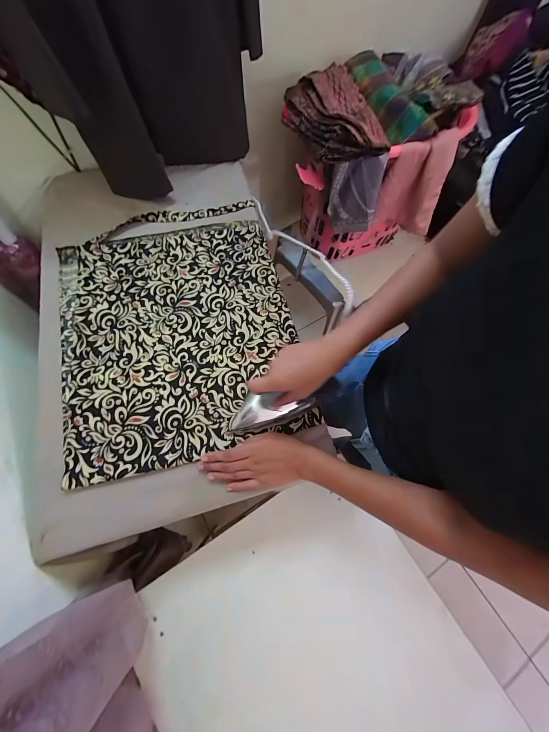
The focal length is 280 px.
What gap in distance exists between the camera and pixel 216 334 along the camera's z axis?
20.95 inches

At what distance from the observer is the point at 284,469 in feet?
1.368

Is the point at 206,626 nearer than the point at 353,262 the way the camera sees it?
Yes

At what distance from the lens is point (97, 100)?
48.1 cm

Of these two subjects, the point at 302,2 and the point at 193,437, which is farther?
the point at 302,2

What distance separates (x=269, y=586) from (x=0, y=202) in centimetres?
101.8

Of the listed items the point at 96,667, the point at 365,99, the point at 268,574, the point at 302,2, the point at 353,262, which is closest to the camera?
the point at 96,667

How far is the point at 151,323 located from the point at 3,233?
0.473m

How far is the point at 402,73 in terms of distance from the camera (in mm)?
777

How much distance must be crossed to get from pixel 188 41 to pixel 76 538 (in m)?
1.075

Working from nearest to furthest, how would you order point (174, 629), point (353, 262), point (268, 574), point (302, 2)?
point (174, 629) < point (268, 574) < point (302, 2) < point (353, 262)

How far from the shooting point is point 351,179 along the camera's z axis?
0.697 metres

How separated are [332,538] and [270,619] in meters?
0.187

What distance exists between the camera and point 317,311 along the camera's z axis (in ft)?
5.456

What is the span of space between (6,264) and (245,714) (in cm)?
102.4

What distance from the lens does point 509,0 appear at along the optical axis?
857mm

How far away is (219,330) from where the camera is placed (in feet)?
1.754

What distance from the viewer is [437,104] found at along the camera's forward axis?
0.649 metres

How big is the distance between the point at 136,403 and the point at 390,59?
111.4 centimetres

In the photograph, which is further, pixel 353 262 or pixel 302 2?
pixel 353 262

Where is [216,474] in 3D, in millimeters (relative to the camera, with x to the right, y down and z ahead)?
(-92, 170, 432)

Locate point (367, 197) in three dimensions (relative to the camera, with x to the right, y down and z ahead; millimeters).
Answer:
(250, -454, 741)

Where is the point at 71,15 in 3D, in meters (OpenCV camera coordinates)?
(-0.291, -0.502, 0.394)
